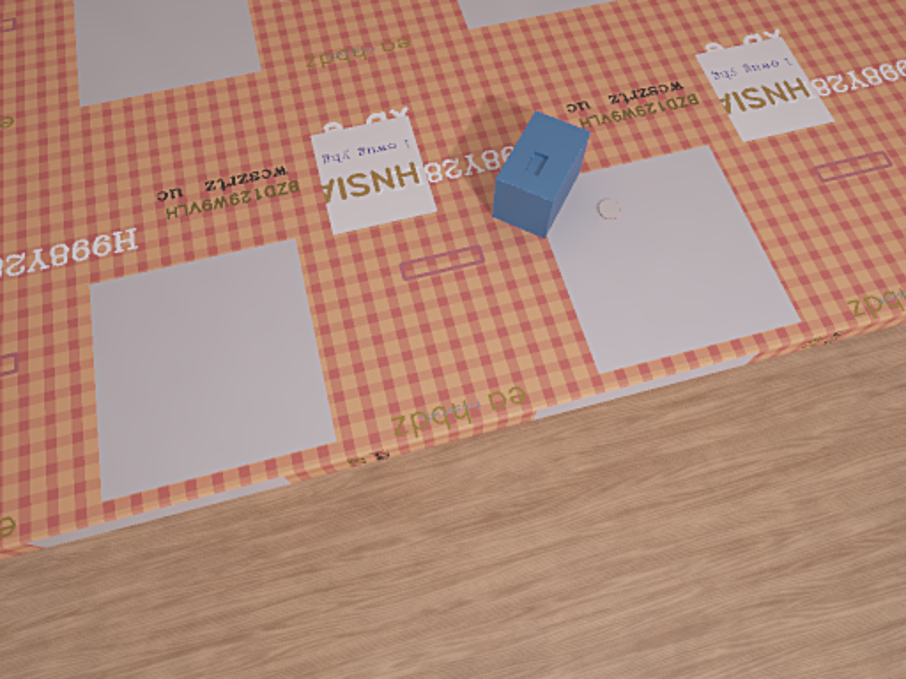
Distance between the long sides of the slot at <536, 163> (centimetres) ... 1.2
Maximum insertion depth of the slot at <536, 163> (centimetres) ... 0.4
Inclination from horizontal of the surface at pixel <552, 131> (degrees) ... 0
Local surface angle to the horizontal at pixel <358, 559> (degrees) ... 0
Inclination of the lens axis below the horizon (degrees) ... 66
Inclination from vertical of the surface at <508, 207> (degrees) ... 0
